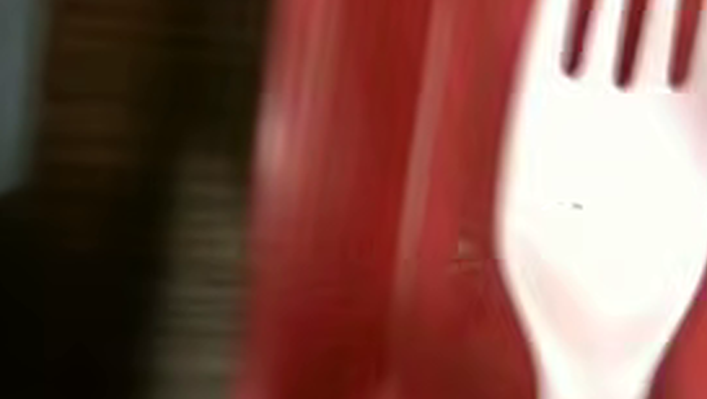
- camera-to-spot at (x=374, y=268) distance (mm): 101
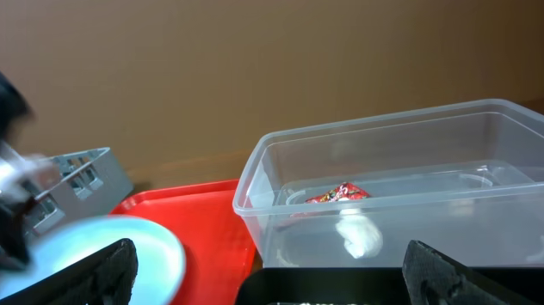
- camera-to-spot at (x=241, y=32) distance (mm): 536
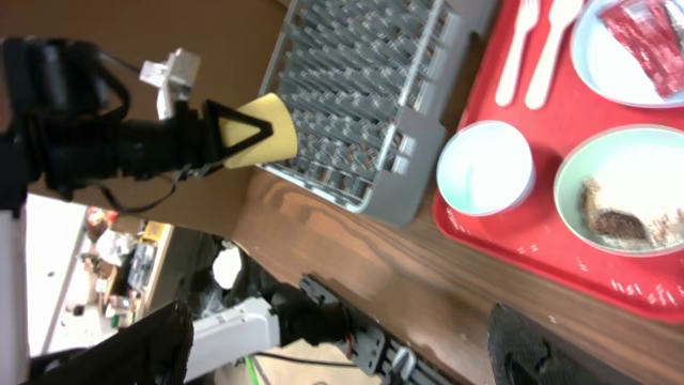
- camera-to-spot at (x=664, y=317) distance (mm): 301
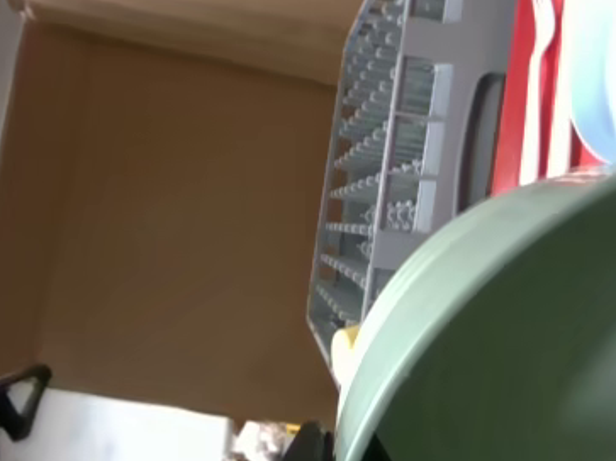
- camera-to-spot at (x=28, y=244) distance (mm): 1064
